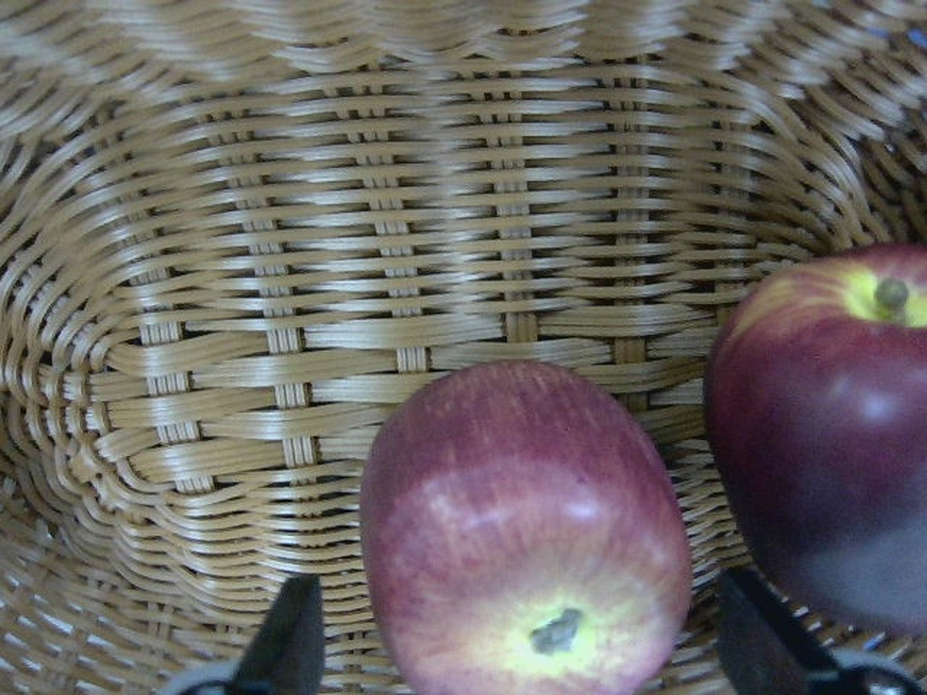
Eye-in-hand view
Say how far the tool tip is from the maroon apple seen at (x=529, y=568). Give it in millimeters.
33

